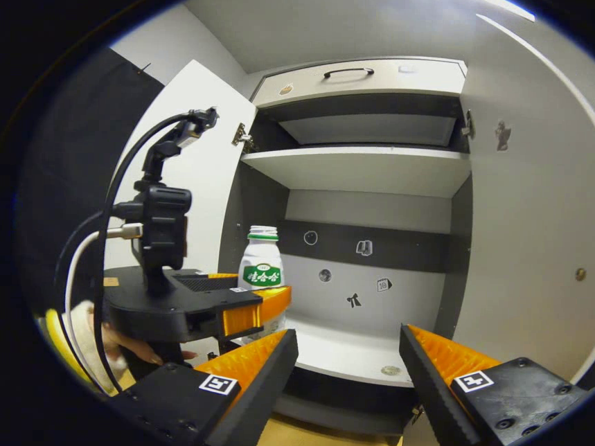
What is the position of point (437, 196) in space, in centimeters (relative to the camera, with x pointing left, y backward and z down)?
(-34.5, -46.9, -8.1)

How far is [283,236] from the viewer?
0.651 m

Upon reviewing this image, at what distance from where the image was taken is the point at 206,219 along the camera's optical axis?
408 millimetres

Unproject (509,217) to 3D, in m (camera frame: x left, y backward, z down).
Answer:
(-0.196, -0.136, -0.009)

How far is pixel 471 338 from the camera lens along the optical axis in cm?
16.3

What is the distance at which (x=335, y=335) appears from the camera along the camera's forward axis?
47.4 cm

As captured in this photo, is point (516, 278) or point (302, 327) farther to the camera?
point (302, 327)

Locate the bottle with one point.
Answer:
(260, 266)

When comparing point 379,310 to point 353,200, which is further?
point 353,200

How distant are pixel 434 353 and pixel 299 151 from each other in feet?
1.367

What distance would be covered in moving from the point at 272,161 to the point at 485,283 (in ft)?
1.512

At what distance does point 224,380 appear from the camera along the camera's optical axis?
0.069m

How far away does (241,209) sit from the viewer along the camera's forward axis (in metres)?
0.504

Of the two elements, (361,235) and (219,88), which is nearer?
(219,88)

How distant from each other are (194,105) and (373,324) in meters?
0.693

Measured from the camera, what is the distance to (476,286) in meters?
0.195

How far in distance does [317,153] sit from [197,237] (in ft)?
0.943

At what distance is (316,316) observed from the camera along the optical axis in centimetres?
57.0
